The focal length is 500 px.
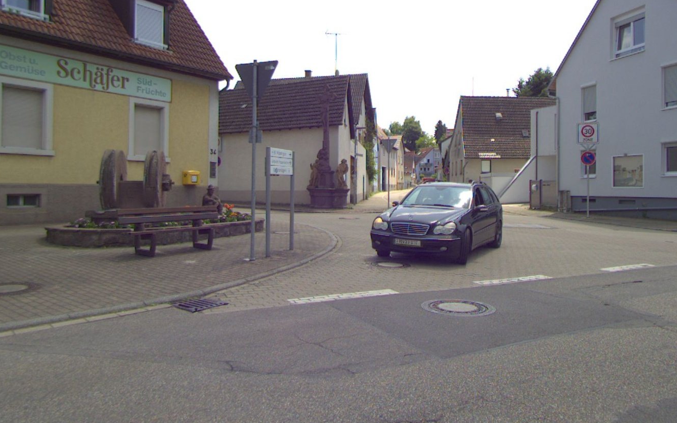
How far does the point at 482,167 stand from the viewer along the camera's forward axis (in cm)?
4469

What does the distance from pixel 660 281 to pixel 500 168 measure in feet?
98.7

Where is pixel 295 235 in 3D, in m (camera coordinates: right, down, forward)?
(-0.98, 0.51, 11.49)

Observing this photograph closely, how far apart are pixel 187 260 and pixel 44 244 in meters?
3.48

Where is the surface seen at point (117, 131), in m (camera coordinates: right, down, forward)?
(-6.46, -2.27, 14.78)

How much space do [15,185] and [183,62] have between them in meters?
5.94

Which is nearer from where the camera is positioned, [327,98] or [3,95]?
[3,95]

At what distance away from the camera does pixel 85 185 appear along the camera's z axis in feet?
46.2

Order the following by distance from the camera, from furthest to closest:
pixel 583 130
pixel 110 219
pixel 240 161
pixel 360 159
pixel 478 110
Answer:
pixel 478 110, pixel 360 159, pixel 240 161, pixel 583 130, pixel 110 219

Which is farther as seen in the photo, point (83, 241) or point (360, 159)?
point (360, 159)

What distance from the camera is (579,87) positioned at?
2453cm

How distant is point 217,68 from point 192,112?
5.70ft

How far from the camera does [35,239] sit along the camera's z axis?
1003cm

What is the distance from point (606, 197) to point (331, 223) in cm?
1497

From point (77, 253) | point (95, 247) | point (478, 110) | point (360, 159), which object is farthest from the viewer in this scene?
point (478, 110)

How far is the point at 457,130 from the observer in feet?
157

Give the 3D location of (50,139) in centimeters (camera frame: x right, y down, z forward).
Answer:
(-761, -184, 1336)

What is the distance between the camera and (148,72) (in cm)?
1543

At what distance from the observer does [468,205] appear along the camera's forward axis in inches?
369

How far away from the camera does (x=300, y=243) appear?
10075 mm

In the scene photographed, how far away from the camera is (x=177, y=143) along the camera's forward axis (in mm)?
16355

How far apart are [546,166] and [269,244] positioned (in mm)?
30996

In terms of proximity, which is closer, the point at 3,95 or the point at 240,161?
the point at 3,95
